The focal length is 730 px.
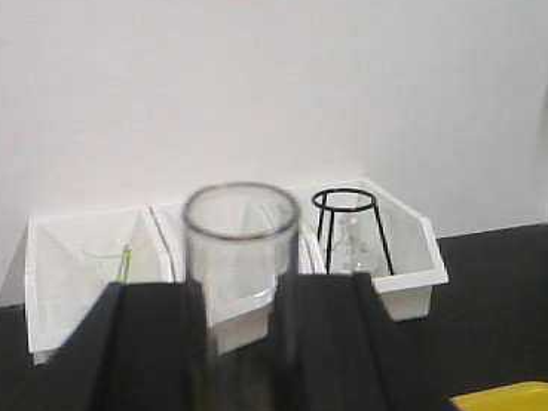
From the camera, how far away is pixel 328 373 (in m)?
0.091

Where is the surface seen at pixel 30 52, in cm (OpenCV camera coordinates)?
(-29.5, -18.5, 86.5)

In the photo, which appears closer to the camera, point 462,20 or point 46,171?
point 46,171

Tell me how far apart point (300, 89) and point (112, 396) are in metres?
0.919

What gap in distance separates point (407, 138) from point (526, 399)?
45.4 cm

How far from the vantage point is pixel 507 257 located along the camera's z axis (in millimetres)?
1065

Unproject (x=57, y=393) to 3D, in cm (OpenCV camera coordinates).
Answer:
(-2.5, 2.2, 8.6)

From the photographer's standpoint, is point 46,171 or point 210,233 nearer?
point 210,233

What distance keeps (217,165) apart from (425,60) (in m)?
0.330

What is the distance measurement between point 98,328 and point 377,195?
915 millimetres

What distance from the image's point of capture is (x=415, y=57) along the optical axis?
1.028 metres

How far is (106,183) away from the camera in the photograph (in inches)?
37.25

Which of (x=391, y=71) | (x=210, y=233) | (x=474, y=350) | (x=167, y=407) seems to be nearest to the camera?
(x=167, y=407)

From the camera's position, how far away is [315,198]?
93.4 cm

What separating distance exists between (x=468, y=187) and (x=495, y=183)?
4.5cm

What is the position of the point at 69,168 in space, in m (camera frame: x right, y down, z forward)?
(-0.261, -0.047, 0.925)

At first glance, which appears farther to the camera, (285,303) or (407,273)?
(407,273)

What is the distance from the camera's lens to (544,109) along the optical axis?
3.676 feet

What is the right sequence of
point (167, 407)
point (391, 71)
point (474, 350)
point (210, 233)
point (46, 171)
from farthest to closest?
point (391, 71)
point (46, 171)
point (474, 350)
point (210, 233)
point (167, 407)

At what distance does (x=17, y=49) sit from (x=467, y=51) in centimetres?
61.5

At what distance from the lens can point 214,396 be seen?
0.340ft

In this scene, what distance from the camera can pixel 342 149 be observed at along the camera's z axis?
103.8 cm

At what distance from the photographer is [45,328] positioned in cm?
75.7
